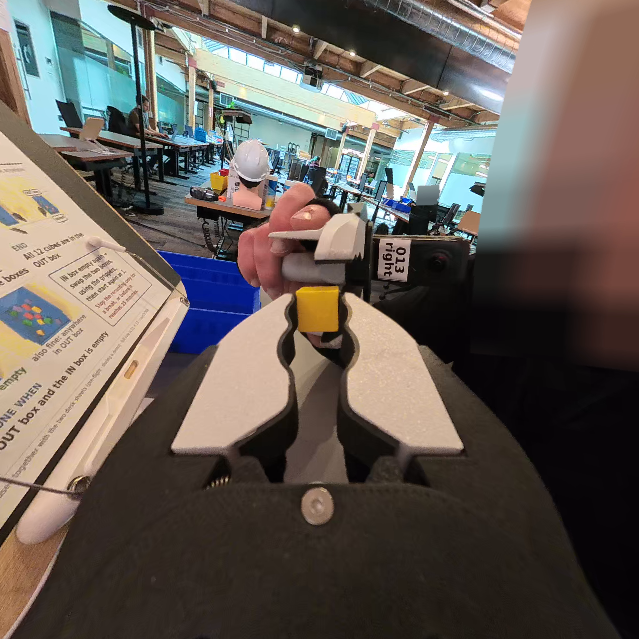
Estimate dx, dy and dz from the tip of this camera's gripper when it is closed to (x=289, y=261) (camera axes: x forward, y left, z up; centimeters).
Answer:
(7.4, 2.4, 3.7)

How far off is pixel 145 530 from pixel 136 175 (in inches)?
207.04

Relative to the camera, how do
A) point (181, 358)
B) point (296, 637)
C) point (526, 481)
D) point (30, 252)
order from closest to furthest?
1. point (296, 637)
2. point (526, 481)
3. point (30, 252)
4. point (181, 358)

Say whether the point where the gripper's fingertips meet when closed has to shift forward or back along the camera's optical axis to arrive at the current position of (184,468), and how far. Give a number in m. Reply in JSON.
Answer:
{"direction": "back", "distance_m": 0.084}

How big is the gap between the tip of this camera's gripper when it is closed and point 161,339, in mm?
158

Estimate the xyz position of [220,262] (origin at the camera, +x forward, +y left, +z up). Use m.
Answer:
(0.589, 0.217, 0.126)

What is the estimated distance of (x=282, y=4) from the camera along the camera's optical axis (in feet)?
10.009

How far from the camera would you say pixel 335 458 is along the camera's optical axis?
14.54 inches

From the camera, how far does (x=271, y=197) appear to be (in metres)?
1.818

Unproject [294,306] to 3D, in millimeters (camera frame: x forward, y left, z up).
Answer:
(119, 11, 6)

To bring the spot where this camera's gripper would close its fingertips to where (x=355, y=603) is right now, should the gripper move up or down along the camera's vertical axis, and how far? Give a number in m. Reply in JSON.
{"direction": "down", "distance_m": 0.051}

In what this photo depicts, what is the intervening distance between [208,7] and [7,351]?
304.05 inches

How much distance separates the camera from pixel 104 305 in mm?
220

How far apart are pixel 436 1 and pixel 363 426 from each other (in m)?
4.530

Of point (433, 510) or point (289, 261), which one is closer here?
point (433, 510)

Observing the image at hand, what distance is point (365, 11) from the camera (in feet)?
10.020

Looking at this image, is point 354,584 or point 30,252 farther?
point 30,252

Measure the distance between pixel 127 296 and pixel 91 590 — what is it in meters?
0.260

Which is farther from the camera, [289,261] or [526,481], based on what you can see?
[289,261]

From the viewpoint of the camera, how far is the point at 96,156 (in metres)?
2.508

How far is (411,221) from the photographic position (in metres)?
3.904

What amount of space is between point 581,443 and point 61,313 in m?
0.487

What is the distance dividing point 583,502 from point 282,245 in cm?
40.1

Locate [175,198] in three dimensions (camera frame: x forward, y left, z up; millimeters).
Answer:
(4589, 2464, 2077)

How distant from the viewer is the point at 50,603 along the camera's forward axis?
4.1 centimetres

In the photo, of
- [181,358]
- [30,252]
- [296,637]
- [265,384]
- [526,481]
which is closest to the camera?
[296,637]

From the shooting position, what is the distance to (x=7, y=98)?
2852 mm
